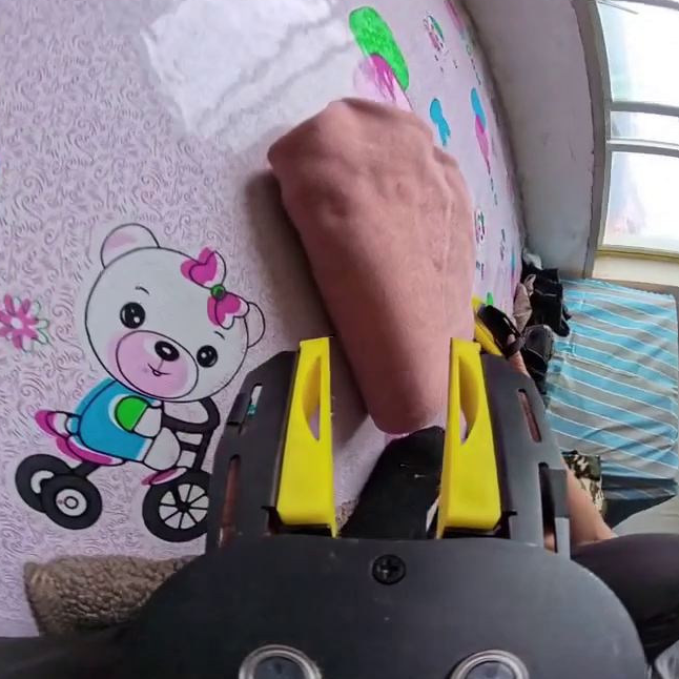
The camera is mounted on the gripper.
whats closer to the camera the surface at (x=402, y=440) or the surface at (x=183, y=238)
surface at (x=183, y=238)
whats closer to the camera the surface at (x=307, y=128) or the surface at (x=597, y=432)
surface at (x=307, y=128)
whats closer to the camera the surface at (x=163, y=264) or the surface at (x=629, y=475)
surface at (x=163, y=264)
Give me the direct distance from the surface at (x=629, y=475) to the surface at (x=183, y=238). Report lengths in centimetres. Leave out the unit.
218.7
